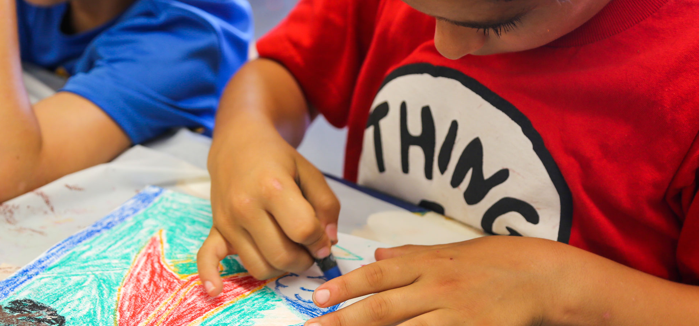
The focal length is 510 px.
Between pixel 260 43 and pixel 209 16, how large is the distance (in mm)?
131

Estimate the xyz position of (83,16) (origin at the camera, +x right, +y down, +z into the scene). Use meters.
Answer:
(-0.42, -0.23, 0.79)

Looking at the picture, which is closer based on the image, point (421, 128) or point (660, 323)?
point (660, 323)

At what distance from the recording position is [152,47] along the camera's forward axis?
0.70 metres

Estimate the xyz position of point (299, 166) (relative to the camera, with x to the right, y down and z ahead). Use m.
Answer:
(-0.05, 0.00, 0.47)

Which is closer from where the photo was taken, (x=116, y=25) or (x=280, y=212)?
(x=280, y=212)

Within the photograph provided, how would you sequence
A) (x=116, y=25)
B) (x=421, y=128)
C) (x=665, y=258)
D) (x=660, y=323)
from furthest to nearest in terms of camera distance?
(x=116, y=25)
(x=421, y=128)
(x=665, y=258)
(x=660, y=323)

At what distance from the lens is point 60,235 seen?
19.3 inches

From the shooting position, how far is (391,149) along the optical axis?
59 centimetres

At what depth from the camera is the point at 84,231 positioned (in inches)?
19.0

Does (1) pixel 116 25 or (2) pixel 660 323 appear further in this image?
(1) pixel 116 25

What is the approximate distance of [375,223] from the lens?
0.54 metres

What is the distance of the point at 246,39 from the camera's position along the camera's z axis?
837 mm

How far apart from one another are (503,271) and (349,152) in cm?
37

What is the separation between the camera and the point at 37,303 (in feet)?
1.27

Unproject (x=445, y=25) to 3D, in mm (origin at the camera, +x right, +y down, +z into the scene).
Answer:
(73, -105, 397)

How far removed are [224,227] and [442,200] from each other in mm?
234

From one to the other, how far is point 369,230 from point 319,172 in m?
0.09

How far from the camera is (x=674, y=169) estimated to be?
0.42m

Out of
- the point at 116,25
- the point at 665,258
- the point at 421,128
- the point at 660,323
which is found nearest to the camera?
the point at 660,323

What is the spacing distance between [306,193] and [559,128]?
0.77ft

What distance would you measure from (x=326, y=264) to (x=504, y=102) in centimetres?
23

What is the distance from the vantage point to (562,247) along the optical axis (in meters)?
0.41
